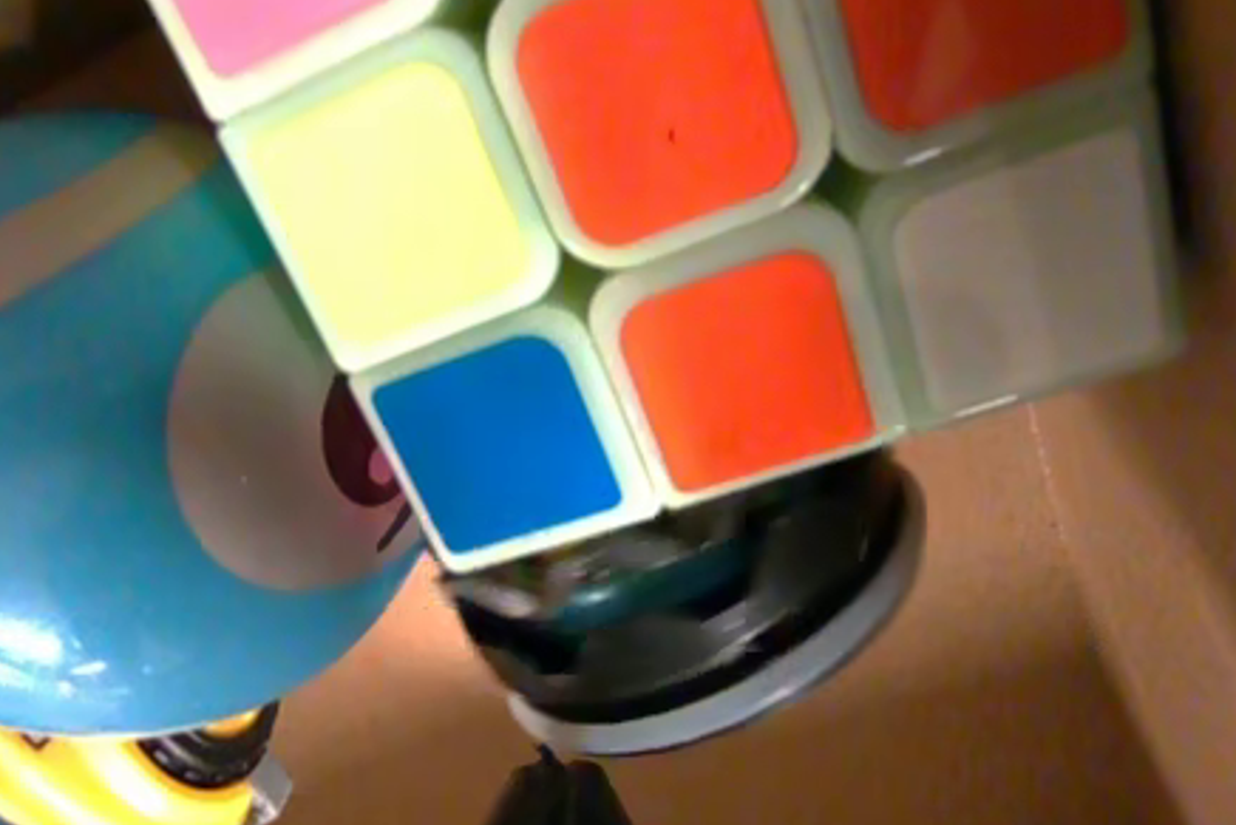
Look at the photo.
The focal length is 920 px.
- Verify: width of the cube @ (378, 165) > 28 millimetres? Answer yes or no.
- no
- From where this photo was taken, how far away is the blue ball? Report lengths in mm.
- about 67 millimetres
